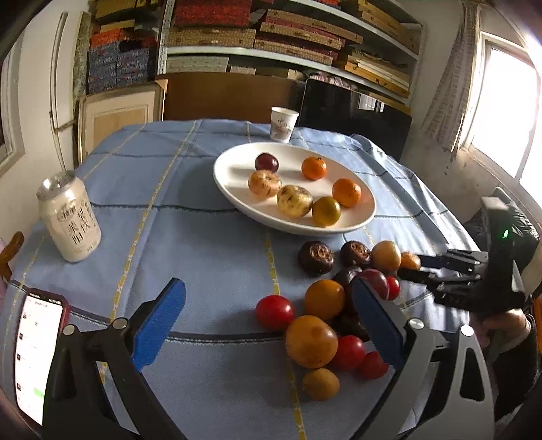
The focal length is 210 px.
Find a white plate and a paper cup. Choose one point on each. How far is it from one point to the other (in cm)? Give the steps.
White plate: at (237, 159), depth ~ 34.5 cm
Paper cup: at (284, 124), depth ~ 48.0 cm
Gap in the image plane ~ 16.7 cm
Depth gap = 48.0 - 34.5 = 13.5 cm
Total distance = sqrt(gap in the image plane**2 + depth gap**2) = sqrt(16.7**2 + 13.5**2) = 21.5 cm
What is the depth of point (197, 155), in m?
0.386
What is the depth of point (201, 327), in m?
0.155
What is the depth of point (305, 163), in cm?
35.4
